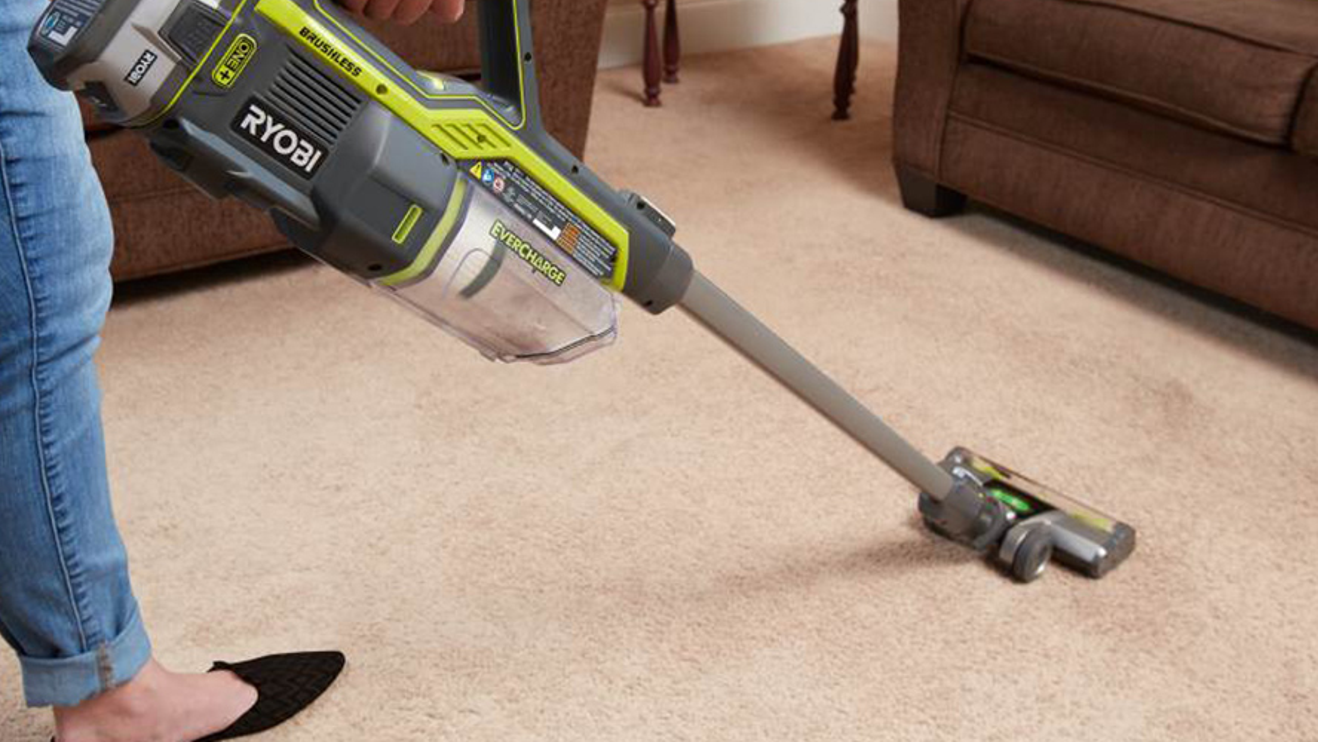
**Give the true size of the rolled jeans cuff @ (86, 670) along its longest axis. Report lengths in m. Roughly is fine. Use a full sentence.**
The true length of the rolled jeans cuff @ (86, 670), not its pixel size, is 0.12 m.

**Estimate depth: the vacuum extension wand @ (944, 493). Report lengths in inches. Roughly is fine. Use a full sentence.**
The vacuum extension wand @ (944, 493) has a depth from the camera of 88 in.

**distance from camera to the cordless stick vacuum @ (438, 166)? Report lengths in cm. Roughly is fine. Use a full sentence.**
The depth of the cordless stick vacuum @ (438, 166) is 171 cm.

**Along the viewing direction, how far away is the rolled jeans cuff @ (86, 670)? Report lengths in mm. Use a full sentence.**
From the lens, the rolled jeans cuff @ (86, 670) is about 1859 mm away.

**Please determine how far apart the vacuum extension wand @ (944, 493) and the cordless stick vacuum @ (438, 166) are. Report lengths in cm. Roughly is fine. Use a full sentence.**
As the crow flies, the vacuum extension wand @ (944, 493) to the cordless stick vacuum @ (438, 166) is 80 cm.

